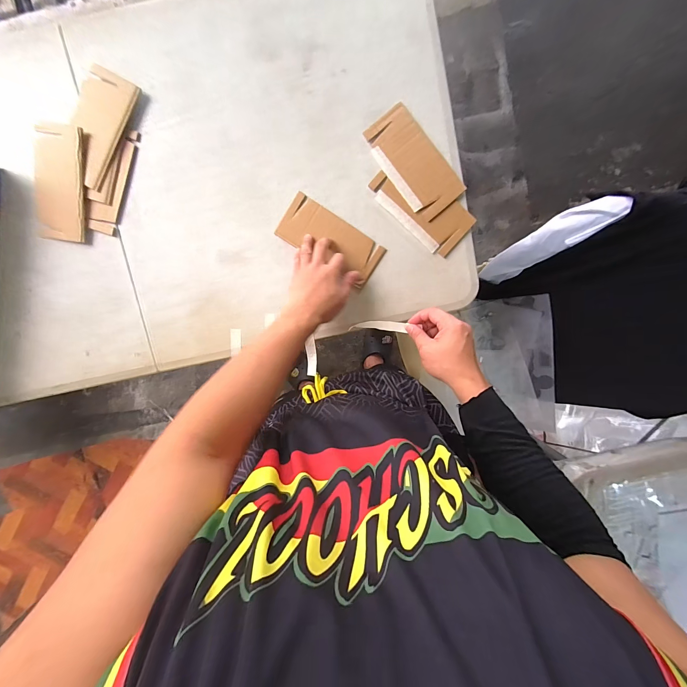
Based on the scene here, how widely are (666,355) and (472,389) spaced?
23.31 inches

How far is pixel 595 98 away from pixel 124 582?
204.9 centimetres

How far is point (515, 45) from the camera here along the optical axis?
1.198 metres

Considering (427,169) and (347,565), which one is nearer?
(347,565)

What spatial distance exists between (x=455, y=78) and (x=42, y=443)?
270.1cm

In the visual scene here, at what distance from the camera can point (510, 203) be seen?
50.43 inches

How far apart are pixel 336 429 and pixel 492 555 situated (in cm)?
19.3

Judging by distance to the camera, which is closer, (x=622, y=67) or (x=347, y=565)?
(x=347, y=565)

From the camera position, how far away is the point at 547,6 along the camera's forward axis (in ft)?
3.720

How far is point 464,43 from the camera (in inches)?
50.80

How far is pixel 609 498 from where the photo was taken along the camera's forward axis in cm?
58.1

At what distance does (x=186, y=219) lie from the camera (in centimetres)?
52.8

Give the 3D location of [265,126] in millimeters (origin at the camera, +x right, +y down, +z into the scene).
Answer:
(-134, -373, 510)

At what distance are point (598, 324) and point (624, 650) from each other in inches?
31.65

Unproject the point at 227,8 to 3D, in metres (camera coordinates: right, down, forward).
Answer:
(-0.187, -0.542, 0.481)

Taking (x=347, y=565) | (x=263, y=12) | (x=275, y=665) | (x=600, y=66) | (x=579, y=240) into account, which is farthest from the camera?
(x=600, y=66)

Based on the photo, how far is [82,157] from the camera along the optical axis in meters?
0.499

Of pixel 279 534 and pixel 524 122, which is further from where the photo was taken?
pixel 524 122

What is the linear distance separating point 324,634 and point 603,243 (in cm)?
88.9

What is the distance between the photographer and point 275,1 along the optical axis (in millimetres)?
474

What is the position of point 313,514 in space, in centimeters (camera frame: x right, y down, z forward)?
(-2.2, 12.7, 22.1)

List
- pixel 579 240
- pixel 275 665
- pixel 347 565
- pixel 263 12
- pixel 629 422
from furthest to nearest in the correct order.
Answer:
pixel 629 422
pixel 579 240
pixel 263 12
pixel 347 565
pixel 275 665

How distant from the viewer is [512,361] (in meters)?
0.877
